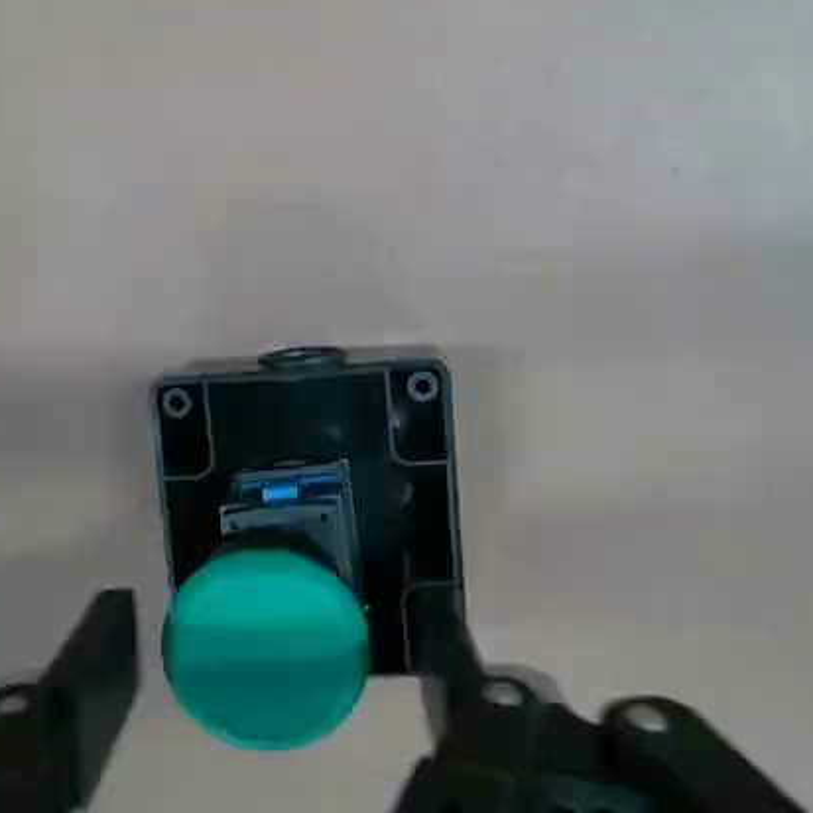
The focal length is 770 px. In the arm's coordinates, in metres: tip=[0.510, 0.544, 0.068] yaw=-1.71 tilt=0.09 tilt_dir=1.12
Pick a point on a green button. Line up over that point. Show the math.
Green button: at (266, 634)
Spot straight below the gripper: (281, 610)
Error right in the image: about 0.000 m
Error up in the image: about 0.006 m (measured in the arm's xy plane; from this camera angle, the point appears below the landing spot)
Image right, in the arm's axes = (cos(yaw), sin(yaw)) = (cos(-1.71), sin(-1.71)) = (-0.139, -0.990)
Image up, in the arm's axes = (-sin(yaw), cos(yaw)) = (0.990, -0.139)
Move = error right * image right + error up * image up = 0.000 * (-0.139, -0.990) + 0.006 * (0.990, -0.139) = (0.006, -0.001) m
Target = tip + move = (0.510, 0.544) + (0.006, -0.001) = (0.516, 0.543) m
Length of the move = sqrt(0.006^2 + (-0.001)^2) = 0.006 m
Lined up before the move (within 0.02 m)? 0.006 < 0.02, so yes
